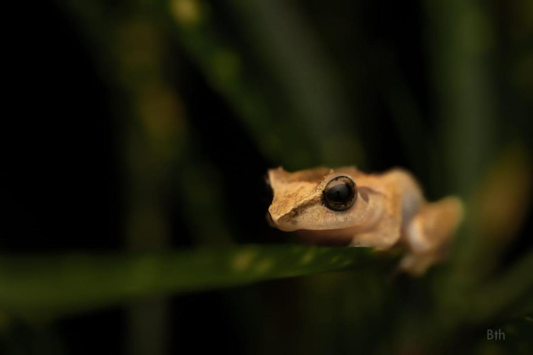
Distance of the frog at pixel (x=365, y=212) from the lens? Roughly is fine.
8 centimeters
